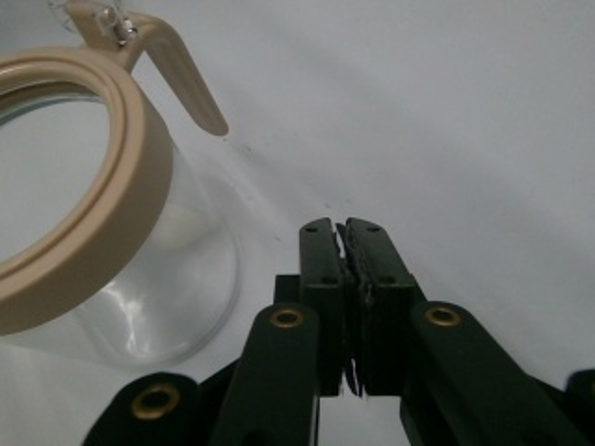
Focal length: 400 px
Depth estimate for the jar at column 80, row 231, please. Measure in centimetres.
Around 9.0 centimetres.
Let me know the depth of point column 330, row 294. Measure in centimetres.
I'd estimate 7.7 centimetres.
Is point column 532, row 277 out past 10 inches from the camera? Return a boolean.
False
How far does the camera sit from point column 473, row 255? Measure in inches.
6.4 inches.
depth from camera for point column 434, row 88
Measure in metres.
About 0.203 metres from the camera.
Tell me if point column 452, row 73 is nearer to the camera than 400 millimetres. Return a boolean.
True
